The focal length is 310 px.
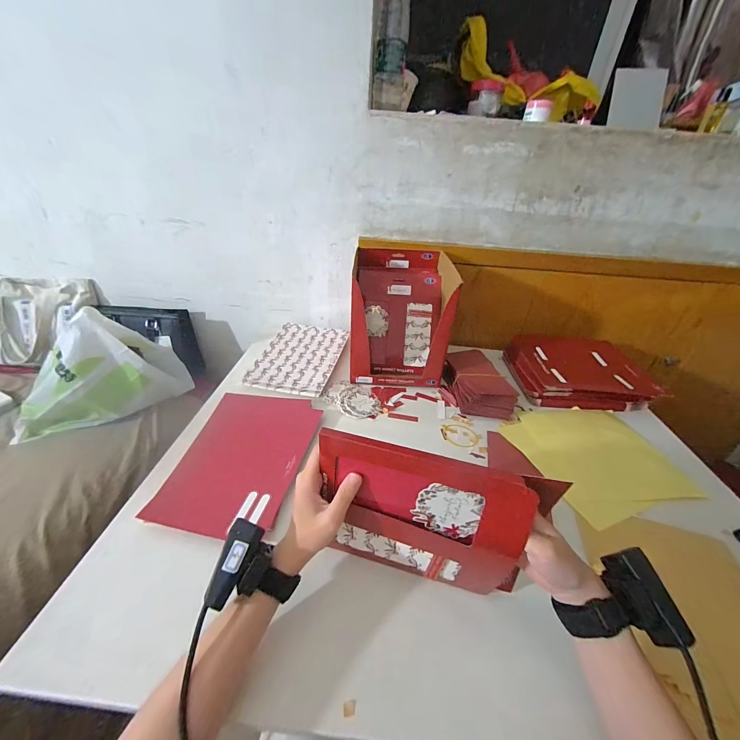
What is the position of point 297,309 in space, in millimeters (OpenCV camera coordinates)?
(-202, -170, 872)

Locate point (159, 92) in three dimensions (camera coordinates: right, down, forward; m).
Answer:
(-0.425, -0.560, 0.628)

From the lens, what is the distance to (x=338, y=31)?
0.574 m

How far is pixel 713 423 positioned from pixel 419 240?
1.182 metres

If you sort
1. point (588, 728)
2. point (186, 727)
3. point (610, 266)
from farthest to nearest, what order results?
1. point (610, 266)
2. point (588, 728)
3. point (186, 727)

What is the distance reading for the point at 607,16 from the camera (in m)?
0.981

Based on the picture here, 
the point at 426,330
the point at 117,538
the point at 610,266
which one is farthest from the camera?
the point at 610,266

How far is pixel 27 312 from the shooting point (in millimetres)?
858

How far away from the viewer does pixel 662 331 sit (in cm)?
85.5

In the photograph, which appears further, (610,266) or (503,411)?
(610,266)

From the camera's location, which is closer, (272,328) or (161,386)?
(161,386)

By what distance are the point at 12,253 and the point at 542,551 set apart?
1313 mm

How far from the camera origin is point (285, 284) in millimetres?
845

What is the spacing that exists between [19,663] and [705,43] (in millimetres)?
1944

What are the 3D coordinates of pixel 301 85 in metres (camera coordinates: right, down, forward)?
(-0.138, -0.569, 0.622)

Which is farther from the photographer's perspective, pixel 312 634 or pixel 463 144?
pixel 463 144

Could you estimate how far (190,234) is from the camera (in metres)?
0.793

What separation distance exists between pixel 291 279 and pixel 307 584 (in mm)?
700

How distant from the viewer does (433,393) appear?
2.244 ft

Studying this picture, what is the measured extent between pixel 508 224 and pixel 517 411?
0.434 meters

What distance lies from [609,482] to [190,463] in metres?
0.668

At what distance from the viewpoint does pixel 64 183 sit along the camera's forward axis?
0.733m

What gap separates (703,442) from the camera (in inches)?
42.61
